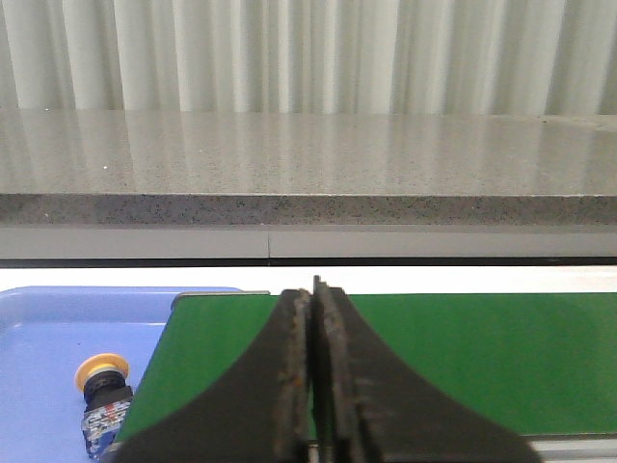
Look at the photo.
The surface at (x=311, y=81) lies at roughly 42.3in from the camera.
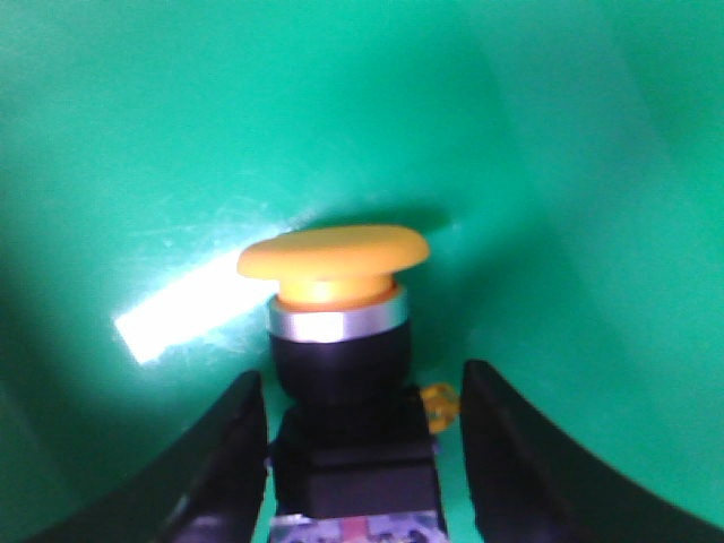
The surface at (x=274, y=181) lies at roughly 5.4in from the camera.
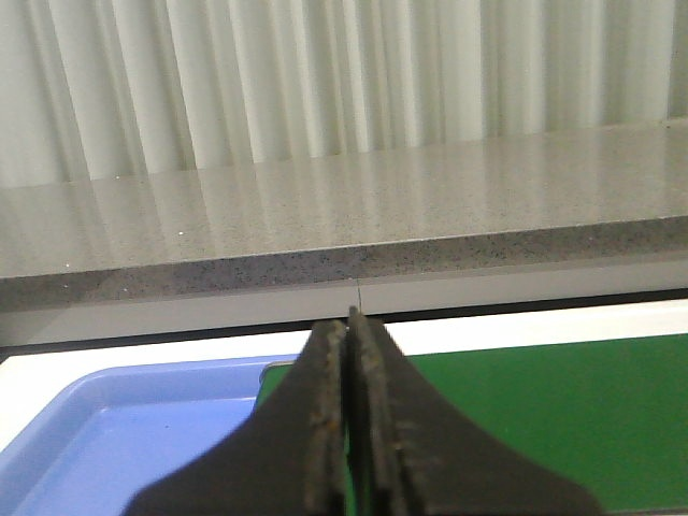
The surface at (x=505, y=421) lies at roughly 12.5in from the camera.
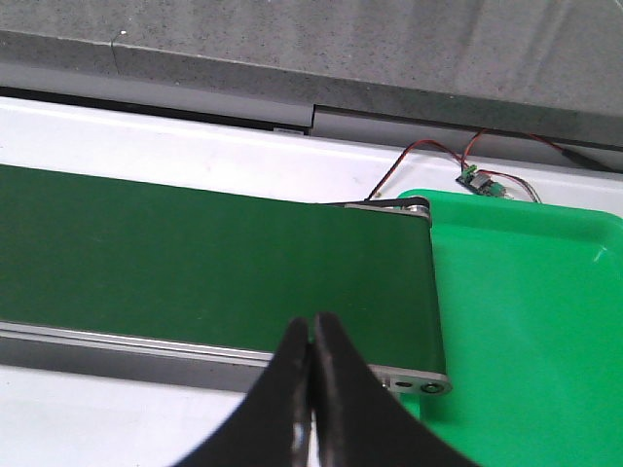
The surface at (x=221, y=49) lies at roughly 21.1in from the camera.
